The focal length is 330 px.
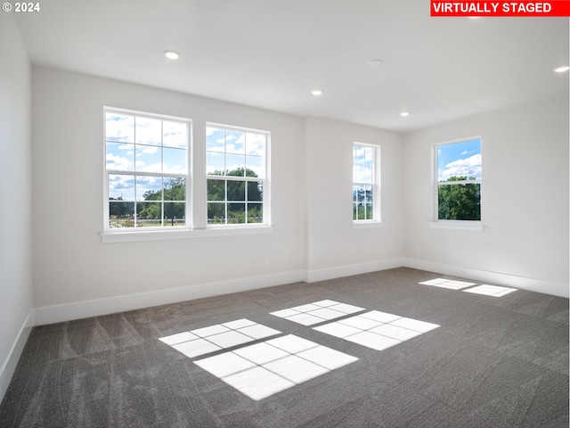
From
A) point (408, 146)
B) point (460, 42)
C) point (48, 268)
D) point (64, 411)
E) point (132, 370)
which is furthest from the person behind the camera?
point (408, 146)

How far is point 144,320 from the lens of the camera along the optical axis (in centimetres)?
367

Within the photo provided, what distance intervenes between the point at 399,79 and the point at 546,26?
4.77 feet

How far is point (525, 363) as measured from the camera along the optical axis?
2.70m

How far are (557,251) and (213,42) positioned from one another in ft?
17.3

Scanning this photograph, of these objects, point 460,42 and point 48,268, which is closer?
point 460,42

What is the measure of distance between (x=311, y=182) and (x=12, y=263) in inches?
159

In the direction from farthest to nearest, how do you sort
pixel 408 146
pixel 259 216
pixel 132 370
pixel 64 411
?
1. pixel 408 146
2. pixel 259 216
3. pixel 132 370
4. pixel 64 411

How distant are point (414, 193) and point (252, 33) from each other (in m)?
4.94

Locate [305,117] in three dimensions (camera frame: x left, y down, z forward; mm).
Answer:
(-339, -1633, 5562)

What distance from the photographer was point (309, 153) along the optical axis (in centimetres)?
553

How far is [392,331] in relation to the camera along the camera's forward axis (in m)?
3.37

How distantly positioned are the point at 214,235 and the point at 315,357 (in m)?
2.43

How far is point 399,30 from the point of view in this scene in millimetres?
2834

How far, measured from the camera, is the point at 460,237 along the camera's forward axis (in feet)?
19.3

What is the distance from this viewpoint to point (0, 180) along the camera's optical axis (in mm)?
2287

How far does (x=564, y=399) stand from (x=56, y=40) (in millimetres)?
4912

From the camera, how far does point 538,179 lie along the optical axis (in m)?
4.83

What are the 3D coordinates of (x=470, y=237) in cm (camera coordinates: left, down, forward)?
(-322, 41, 570)

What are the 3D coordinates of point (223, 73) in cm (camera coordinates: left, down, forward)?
(69, -160, 374)

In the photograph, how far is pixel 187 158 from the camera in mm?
4562

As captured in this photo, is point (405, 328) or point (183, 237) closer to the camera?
point (405, 328)
